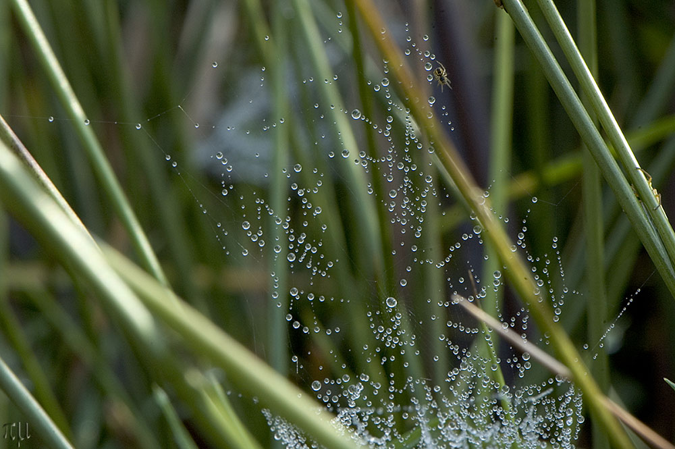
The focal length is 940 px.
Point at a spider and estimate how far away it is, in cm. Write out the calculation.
Location: (651, 186)
Edge pixels: (639, 167), (660, 206)
Size in the image = √((660 − 639)² + (206 − 167)²) = 44 px
True size ≈ 1.0 cm
Distance = focal length × true size / size in the image = 940 × 1.0 / 44 = 21.4 cm
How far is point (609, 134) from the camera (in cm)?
18.5
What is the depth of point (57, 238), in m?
0.12
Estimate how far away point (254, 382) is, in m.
0.13
